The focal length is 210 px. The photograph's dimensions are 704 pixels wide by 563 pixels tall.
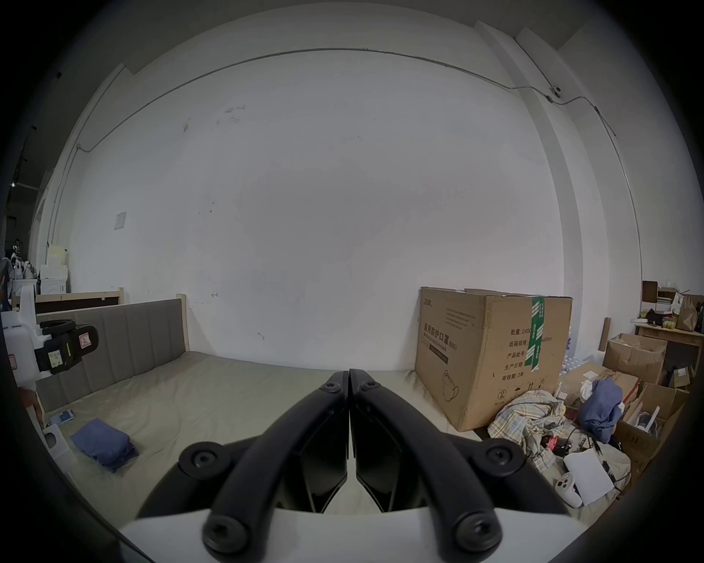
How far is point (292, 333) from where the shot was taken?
1.15 m

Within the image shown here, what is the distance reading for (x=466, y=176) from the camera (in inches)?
45.07

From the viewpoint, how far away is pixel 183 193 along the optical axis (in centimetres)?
112.2

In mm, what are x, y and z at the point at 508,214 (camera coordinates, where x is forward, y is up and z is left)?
(1151, 473, -1096)

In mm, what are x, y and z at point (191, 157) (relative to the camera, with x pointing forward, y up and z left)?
(1119, 984, 1259)

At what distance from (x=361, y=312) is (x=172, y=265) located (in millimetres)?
1368

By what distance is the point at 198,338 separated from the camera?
113.5 centimetres

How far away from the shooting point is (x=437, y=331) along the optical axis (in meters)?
0.89

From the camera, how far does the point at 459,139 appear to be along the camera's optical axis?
1.14 meters

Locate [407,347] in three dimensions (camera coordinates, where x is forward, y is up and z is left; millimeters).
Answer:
(1168, -387, -330)

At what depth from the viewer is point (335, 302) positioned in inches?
45.54

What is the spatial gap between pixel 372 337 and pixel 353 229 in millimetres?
623

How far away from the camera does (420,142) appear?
114.1 centimetres

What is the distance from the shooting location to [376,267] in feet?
3.80

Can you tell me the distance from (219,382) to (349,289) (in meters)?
0.84

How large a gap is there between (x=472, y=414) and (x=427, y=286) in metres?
0.74

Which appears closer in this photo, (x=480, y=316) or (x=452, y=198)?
(x=480, y=316)

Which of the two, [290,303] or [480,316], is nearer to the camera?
[480,316]

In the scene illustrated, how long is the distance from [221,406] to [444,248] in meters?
1.38

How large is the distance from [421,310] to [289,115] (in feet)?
5.22

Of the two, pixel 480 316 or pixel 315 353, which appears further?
pixel 315 353
